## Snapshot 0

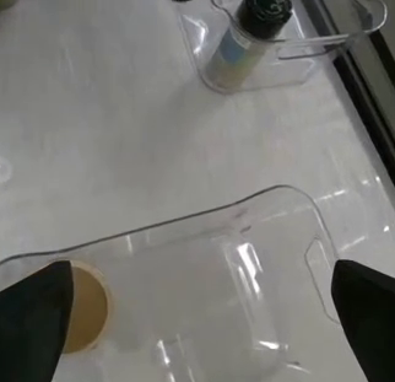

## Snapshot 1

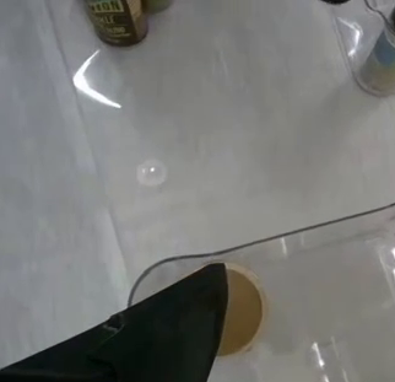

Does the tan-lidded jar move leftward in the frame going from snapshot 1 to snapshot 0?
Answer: Yes
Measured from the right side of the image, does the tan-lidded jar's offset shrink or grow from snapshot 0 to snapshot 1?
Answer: Shrink
